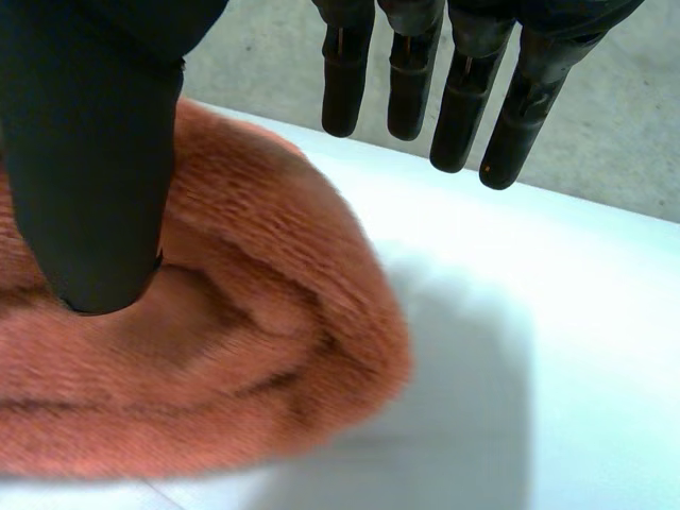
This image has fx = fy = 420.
Tell me the distance from the camera to the surface at (655, 292). [cm] Number only. 26.2
How far would I have to move to get from the surface at (617, 218) to the surface at (514, 61) in a straight line? [cm] Number only. 22.1
Can you tell me whether the surface at (539, 193) or the surface at (632, 427) is closer to the camera? surface at (632, 427)
Depth ordering question: the surface at (510, 283) in front of the surface at (617, 218) relative to the camera? Reply YES or NO. YES.
Distance of the surface at (514, 61) from the lens? [cm] Number only. 50.3
i need the depth for the surface at (622, 145)
[cm] Number only. 48.1
How far is the surface at (622, 145) from the surface at (510, 283)? [cm] Number only. 36.3
Please compute the straight-line distance between the surface at (539, 193) and the surface at (655, 292). [cm] Number only. 25.1
